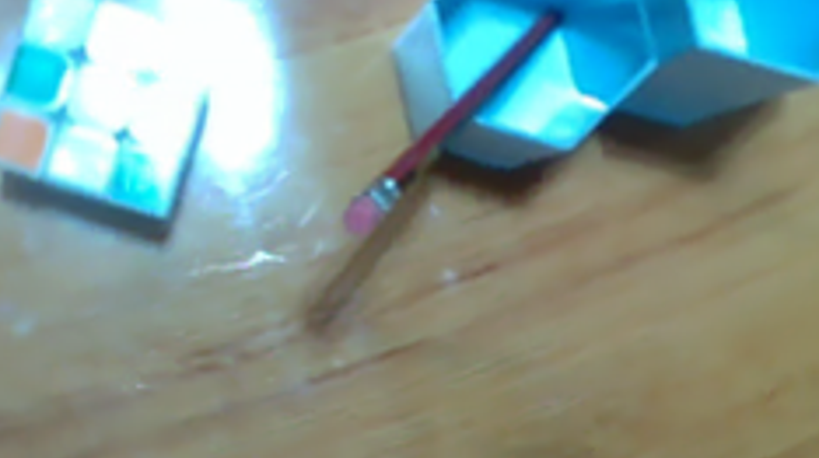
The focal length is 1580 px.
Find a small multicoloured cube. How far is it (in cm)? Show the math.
Position in the image: (103, 106)
Endpoints: (11, 69), (197, 131)
Apparent size = √((197 - 11)² + (131 - 69)²) = 196 px
True size ≈ 5.5 cm
Depth = focal length × true size / apparent size = 1580 × 5.5 / 196 = 44.3 cm
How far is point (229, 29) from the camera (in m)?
0.503
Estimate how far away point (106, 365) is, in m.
0.507
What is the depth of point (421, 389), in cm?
51.0
